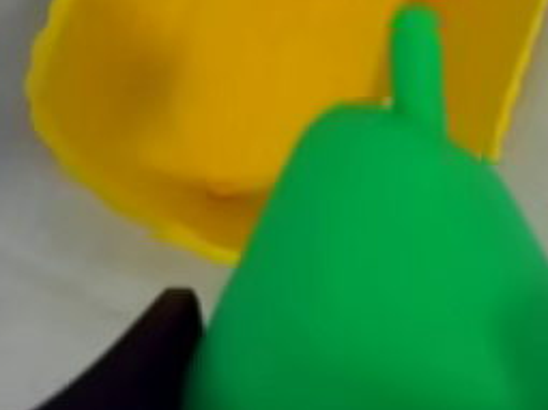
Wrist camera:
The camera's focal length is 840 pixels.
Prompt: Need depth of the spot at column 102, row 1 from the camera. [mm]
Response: 332

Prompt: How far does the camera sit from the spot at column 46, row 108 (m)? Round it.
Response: 0.31

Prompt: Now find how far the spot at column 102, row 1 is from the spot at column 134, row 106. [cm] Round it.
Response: 8

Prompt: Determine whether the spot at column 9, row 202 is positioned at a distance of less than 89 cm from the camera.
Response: Yes.

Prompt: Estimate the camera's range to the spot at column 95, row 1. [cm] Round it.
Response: 33

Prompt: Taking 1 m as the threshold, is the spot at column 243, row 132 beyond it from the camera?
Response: No.

